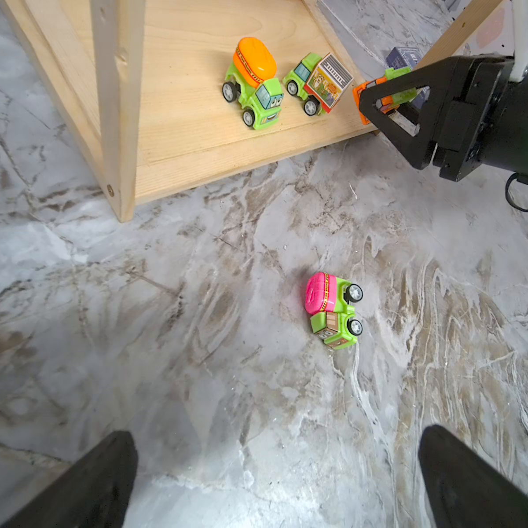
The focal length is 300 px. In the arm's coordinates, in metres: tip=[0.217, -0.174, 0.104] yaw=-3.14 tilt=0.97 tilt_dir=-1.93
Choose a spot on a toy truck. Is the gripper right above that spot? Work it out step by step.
Toy truck: pixel (251, 85)
Where the gripper would land: (202, 429)
Error right in the picture ≈ 0.002 m
Error up in the picture ≈ 0.211 m
Picture right, in the arm's axes = (cos(yaw), sin(yaw)) = (cos(-3.14), sin(-3.14)) = (-1.000, -0.002)
Picture up, in the arm's axes = (-sin(yaw), cos(yaw)) = (0.002, -1.000)
Move = error right × picture right + error up × picture up = 0.002 × (-1.000, -0.002) + 0.211 × (0.002, -1.000) = (-0.002, -0.211) m
New position = tip + move = (0.217, -0.174) + (-0.002, -0.211) = (0.215, -0.385) m
Distance to move = √((-0.002)² + (-0.211)²) = 0.211 m
Lined up (within 0.02 m)? 0.211 ≥ 0.02, so no
